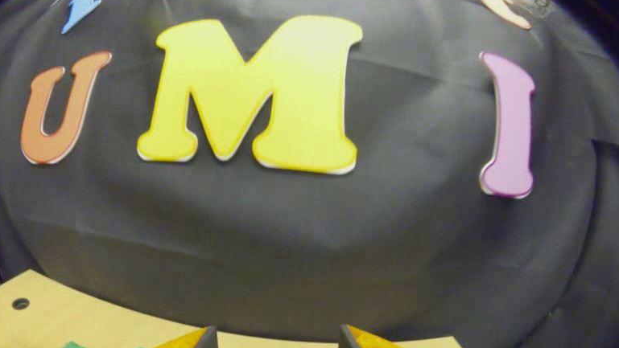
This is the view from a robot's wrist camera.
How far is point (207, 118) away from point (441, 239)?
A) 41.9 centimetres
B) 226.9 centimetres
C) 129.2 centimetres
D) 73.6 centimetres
A)
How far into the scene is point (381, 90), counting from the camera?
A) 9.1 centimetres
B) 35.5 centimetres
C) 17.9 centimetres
B)
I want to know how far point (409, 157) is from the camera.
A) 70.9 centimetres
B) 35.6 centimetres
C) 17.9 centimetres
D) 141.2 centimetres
B)
